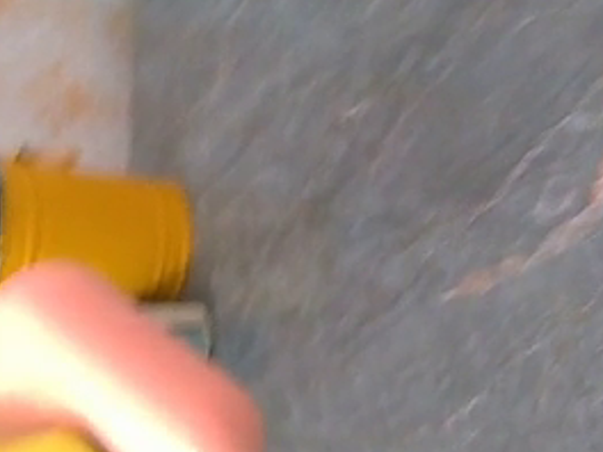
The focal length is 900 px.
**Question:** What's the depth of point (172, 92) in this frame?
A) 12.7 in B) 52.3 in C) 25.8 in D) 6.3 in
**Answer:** C) 25.8 in

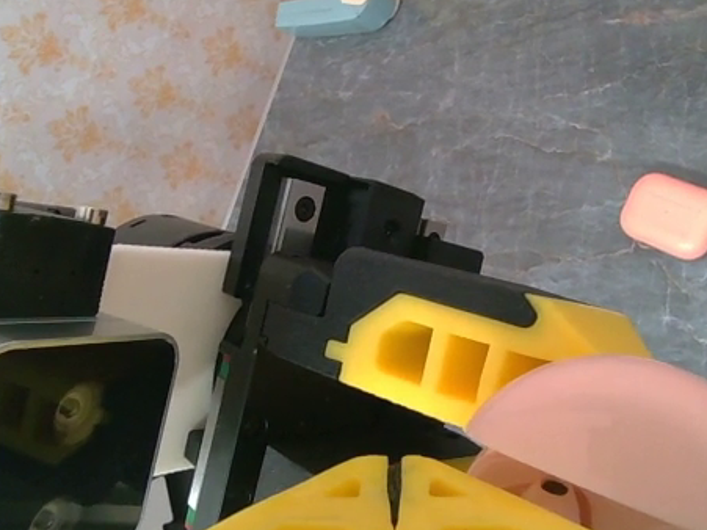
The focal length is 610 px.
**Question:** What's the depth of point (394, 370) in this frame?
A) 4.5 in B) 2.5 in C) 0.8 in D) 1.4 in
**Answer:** A) 4.5 in

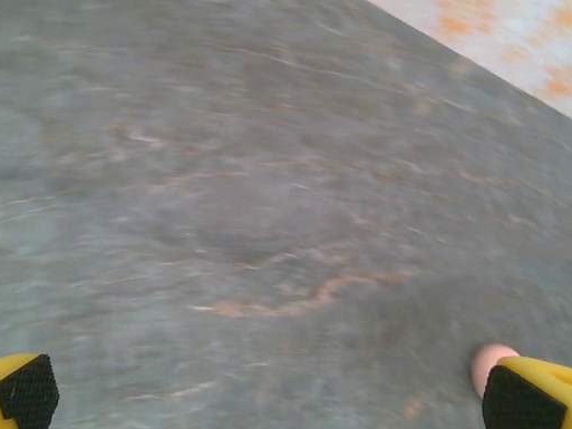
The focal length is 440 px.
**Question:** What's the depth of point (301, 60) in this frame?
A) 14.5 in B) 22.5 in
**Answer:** A) 14.5 in

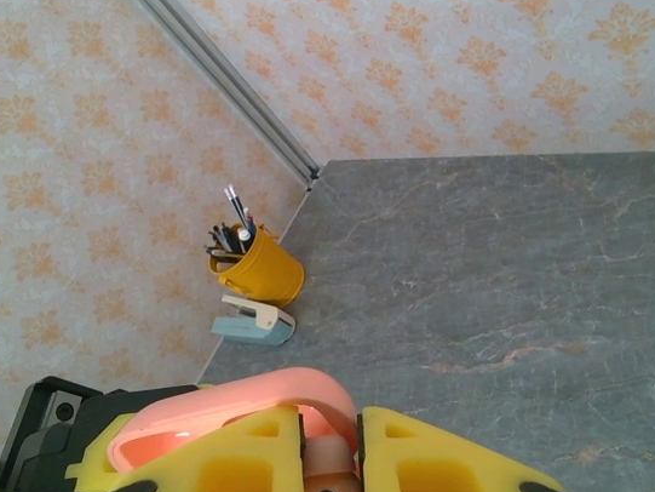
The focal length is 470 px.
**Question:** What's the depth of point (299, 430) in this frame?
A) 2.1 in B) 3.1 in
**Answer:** B) 3.1 in

